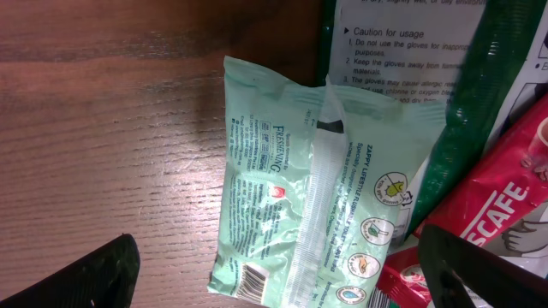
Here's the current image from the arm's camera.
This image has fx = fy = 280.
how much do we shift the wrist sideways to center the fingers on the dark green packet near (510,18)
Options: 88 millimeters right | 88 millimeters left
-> 88 millimeters right
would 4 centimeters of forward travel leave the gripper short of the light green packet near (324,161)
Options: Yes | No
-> No
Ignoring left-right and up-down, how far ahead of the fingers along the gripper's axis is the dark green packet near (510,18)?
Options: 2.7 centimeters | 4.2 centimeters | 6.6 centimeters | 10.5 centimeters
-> 4.2 centimeters
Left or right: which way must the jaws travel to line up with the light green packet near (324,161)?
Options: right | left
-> right
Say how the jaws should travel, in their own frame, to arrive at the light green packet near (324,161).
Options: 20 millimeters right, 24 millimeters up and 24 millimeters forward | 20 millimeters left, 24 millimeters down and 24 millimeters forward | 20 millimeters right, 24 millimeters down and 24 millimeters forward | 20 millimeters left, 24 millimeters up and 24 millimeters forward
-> 20 millimeters right, 24 millimeters up and 24 millimeters forward
